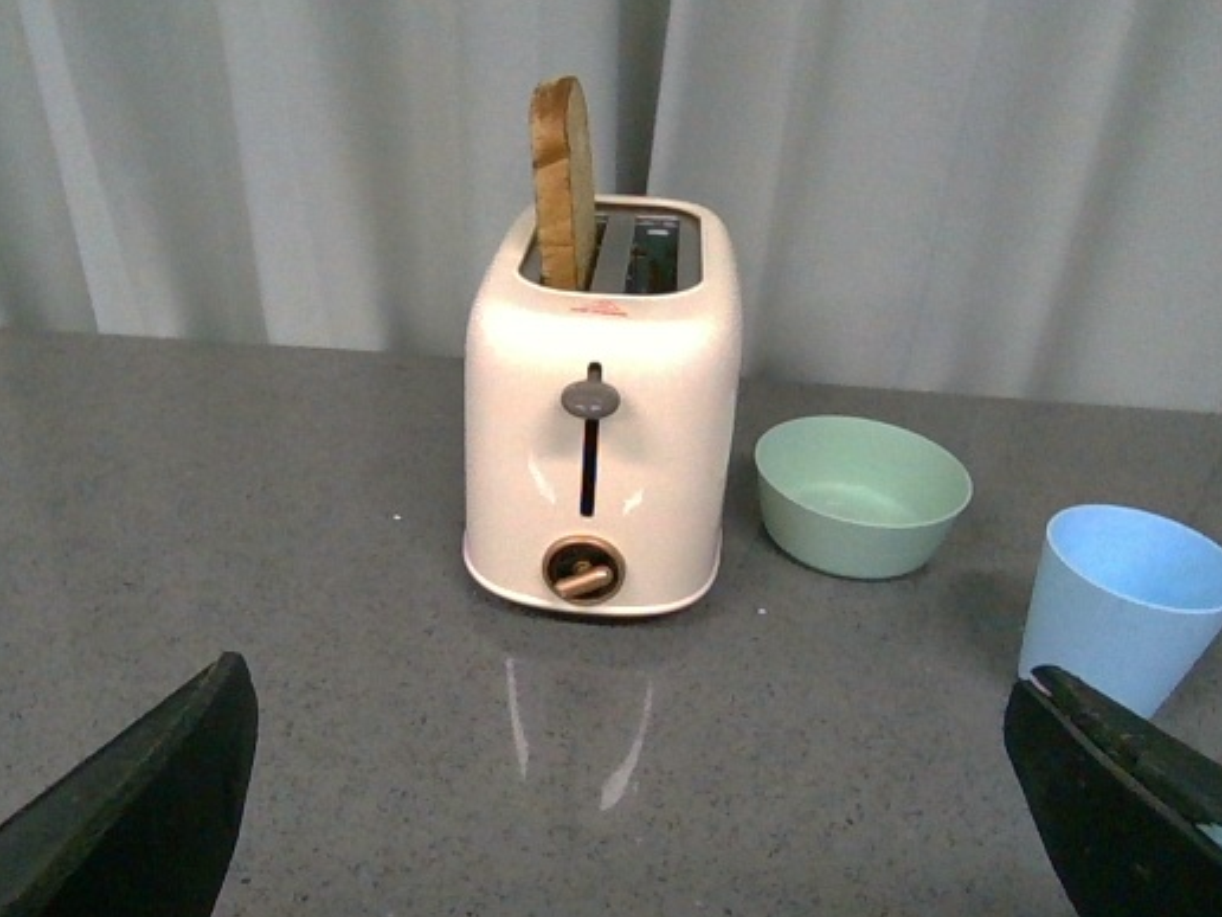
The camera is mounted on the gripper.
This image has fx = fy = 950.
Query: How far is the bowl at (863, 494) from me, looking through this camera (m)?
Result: 0.588
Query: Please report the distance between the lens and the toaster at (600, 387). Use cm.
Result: 39.2
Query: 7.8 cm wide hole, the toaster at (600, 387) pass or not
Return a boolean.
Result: false
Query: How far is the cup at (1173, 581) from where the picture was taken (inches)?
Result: 16.8
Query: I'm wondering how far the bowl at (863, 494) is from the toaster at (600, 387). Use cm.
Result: 26.7
